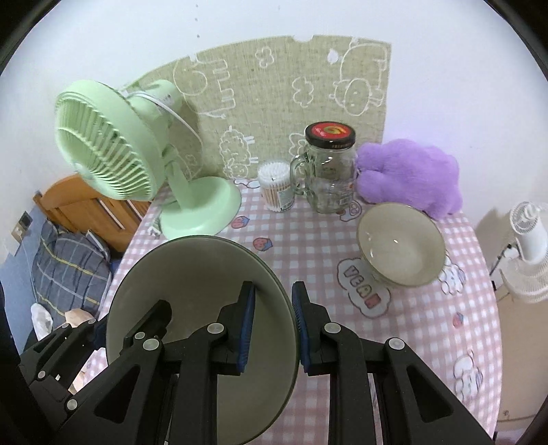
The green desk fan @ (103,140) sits 144 mm from the camera.
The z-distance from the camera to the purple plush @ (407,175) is 286 mm.
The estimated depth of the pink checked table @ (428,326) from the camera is 210 mm.
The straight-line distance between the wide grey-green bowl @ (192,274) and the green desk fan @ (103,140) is 165 mm.
